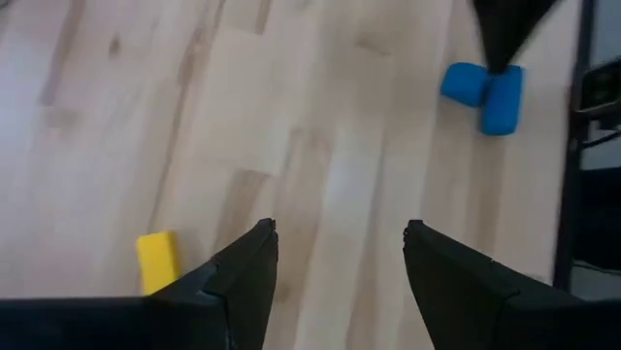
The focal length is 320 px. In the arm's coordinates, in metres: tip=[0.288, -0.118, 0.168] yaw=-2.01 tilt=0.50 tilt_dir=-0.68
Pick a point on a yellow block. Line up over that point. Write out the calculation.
Yellow block: at (156, 261)
Spot straight below the gripper: (299, 226)
Error right in the picture: about -0.117 m
Error up in the picture: about -0.028 m
Picture right, in the arm's axes = (cos(yaw), sin(yaw)) = (cos(-2.01), sin(-2.01)) = (-0.425, -0.905)
Picture up, in the arm's axes = (-sin(yaw), cos(yaw)) = (0.905, -0.425)
Move = error right * picture right + error up * picture up = -0.117 * (-0.425, -0.905) + (-0.028) * (0.905, -0.425) = (0.024, 0.118) m
New position = tip + move = (0.288, -0.118) + (0.024, 0.118) = (0.312, 0.000) m
Distance to move = sqrt(0.024^2 + 0.118^2) = 0.120 m
Already lined up (within 0.02 m)? 0.120 >= 0.02, so no
